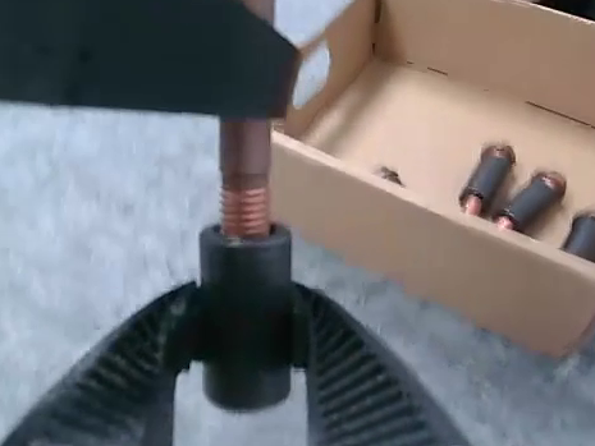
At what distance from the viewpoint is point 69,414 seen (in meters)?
0.089

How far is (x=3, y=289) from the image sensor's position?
0.999 ft

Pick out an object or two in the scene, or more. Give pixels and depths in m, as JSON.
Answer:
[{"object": "black sleeve", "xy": [246, 308], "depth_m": 0.121}]

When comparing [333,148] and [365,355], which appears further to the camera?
[333,148]

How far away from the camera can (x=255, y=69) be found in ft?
0.345

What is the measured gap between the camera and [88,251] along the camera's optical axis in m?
0.318

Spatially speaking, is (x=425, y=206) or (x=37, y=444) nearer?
(x=37, y=444)

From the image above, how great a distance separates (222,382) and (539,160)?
28.4 cm

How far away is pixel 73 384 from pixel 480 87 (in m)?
0.357

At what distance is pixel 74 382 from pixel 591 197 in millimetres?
311

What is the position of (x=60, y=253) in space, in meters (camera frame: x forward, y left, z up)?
(0.318, 0.131, -0.017)

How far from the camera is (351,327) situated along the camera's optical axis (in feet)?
0.381

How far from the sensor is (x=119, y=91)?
8.2 centimetres

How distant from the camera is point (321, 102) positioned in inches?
14.79

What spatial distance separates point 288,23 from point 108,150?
0.170 metres

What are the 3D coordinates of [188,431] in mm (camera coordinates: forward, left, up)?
(254, 47, -90)

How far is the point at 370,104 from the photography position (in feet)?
1.264

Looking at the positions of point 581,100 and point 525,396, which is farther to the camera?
point 581,100
